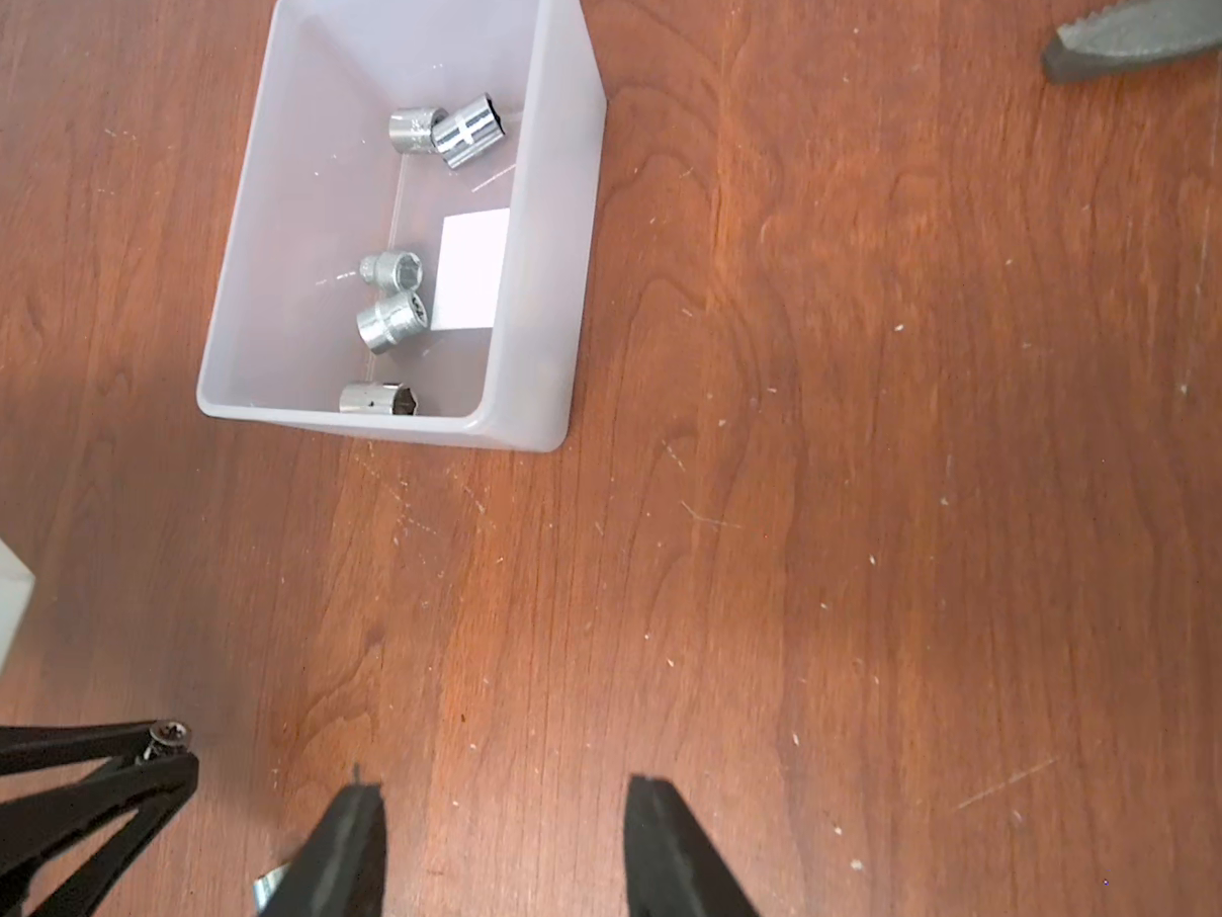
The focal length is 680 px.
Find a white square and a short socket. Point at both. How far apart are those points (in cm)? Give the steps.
White square: pixel (477, 231), depth ≈ 27.1 cm
Short socket: pixel (390, 319), depth ≈ 26.7 cm
Offset in the image plane ≈ 4.7 cm
Depth offset = 27.1 - 26.7 = 0.4 cm
Total distance = √(offset in the image plane² + depth offset²) = √(4.7² + 0.4²) = 4.7 cm
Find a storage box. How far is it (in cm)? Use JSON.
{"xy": [451, 20], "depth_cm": 24.0}
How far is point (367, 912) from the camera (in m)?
0.086
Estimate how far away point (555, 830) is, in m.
0.214
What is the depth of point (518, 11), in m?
0.231
